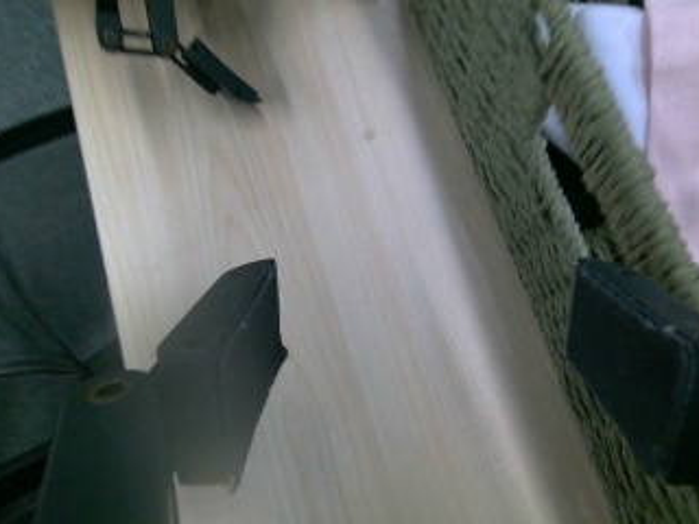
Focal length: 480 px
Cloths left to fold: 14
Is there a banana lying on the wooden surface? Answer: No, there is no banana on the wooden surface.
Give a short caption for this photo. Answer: Dark gripper jaws above pale wood beside a green woven basket
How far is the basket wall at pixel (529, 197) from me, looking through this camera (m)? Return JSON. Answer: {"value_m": 0.164}
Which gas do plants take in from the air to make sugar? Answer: Carbon dioxide
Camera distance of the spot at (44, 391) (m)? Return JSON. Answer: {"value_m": 0.337}
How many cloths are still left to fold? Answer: 14 cloths
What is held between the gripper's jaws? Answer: Nothing is held between the jaws, which are open.
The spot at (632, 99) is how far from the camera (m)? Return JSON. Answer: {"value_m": 0.179}
